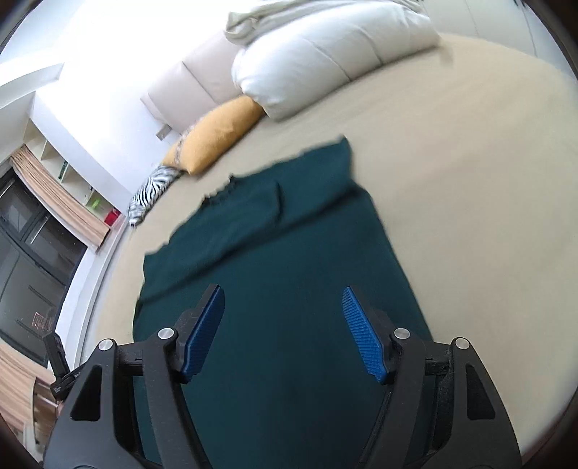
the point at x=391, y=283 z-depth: 7.3 inches
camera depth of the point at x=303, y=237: 11.0 inches
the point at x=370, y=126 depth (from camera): 13.4 inches
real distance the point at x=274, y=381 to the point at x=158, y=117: 98.7 inches
